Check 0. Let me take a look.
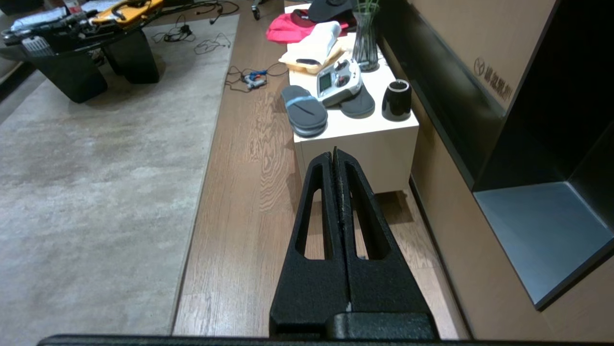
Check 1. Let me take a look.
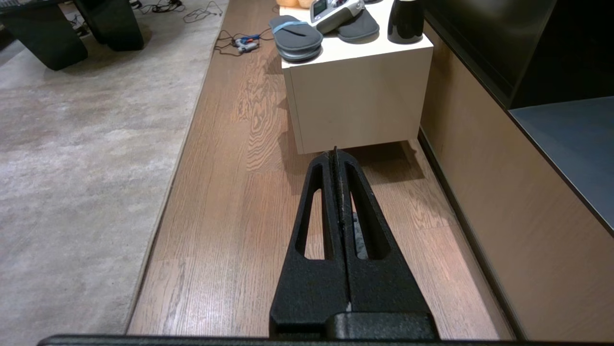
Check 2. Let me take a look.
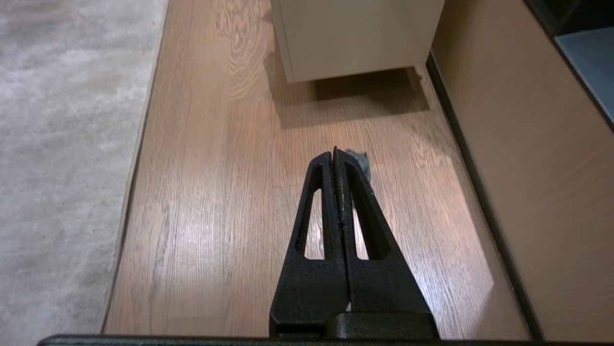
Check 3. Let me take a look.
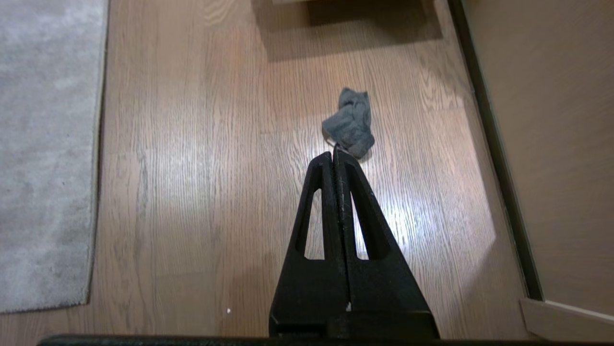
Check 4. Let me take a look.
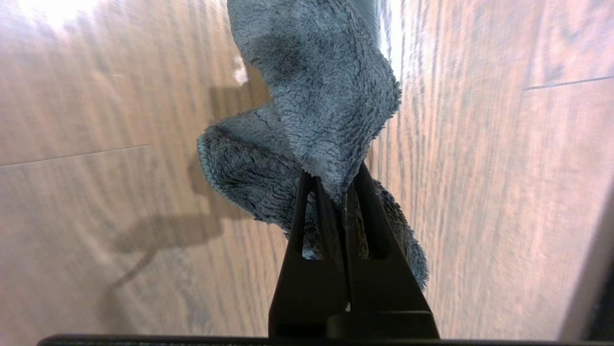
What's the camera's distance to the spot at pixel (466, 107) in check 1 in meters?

0.76 meters

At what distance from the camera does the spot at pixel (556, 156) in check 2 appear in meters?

0.49 meters

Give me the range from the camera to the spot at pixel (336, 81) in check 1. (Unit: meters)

0.81 meters

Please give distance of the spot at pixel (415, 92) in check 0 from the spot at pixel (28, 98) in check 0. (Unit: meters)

2.56 meters

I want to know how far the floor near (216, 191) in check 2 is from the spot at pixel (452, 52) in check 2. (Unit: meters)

0.72 meters

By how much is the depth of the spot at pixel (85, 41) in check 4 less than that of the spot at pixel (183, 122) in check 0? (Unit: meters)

1.58 meters

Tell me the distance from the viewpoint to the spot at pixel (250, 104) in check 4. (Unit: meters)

0.20 meters

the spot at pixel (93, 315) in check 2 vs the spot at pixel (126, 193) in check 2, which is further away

the spot at pixel (126, 193) in check 2

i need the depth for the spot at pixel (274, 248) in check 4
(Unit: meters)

0.24 meters

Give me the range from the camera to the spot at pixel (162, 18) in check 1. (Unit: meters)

2.29 meters

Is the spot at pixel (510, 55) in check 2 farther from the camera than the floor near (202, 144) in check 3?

no

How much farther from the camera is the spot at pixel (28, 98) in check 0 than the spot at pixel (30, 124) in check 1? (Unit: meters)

0.66 meters

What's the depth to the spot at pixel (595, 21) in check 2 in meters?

0.47 meters

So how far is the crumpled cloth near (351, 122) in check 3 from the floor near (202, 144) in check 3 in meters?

0.35 meters

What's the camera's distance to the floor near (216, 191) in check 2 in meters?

0.83 meters

